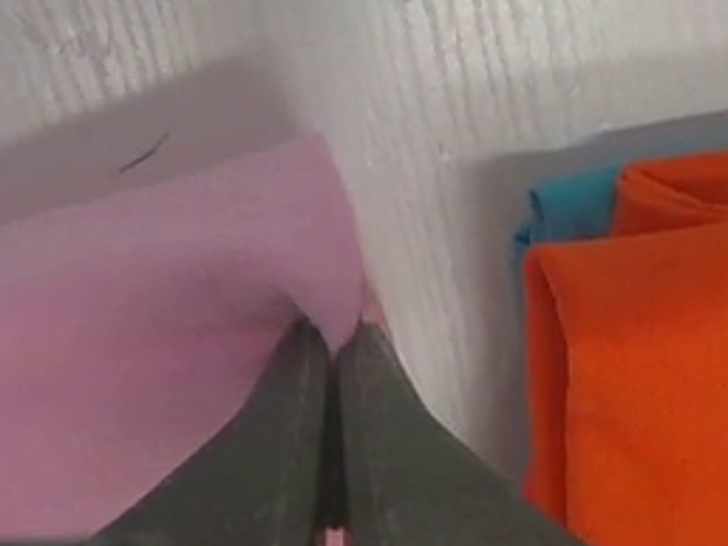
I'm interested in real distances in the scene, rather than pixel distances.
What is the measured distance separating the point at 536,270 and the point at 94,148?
0.10 m

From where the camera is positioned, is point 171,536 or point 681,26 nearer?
point 171,536

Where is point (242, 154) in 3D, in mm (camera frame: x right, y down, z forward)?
(-26, -26, 236)

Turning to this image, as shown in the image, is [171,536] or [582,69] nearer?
[171,536]

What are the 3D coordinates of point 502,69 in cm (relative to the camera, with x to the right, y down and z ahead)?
(3.0, -4.4, 23.4)

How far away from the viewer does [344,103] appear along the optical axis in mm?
234

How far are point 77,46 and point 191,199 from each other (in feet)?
0.13

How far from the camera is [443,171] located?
0.789 feet

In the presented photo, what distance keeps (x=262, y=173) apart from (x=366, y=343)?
10.8cm

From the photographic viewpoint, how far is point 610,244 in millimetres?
201

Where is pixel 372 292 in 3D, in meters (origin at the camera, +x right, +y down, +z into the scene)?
(0.002, 0.004, 0.244)

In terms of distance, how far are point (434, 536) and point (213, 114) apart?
0.17m

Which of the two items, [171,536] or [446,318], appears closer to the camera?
[171,536]

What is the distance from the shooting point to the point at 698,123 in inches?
9.46

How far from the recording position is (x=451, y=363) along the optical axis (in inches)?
10.13

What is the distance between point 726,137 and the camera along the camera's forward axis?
0.792 feet

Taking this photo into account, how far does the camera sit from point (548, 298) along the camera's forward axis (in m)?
0.20

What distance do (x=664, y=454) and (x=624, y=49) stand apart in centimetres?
8.6

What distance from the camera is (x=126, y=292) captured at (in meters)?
0.23

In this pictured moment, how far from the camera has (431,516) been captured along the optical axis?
8.4 centimetres

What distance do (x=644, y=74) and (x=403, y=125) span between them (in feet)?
0.17
